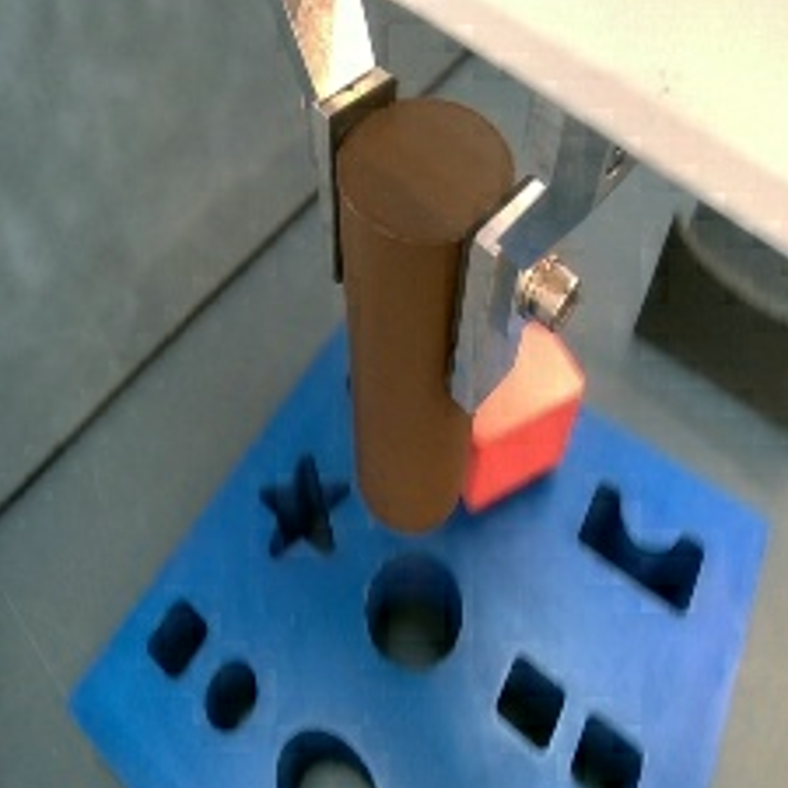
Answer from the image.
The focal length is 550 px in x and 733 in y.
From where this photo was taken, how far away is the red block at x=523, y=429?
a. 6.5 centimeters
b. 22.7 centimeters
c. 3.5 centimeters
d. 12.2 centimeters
b
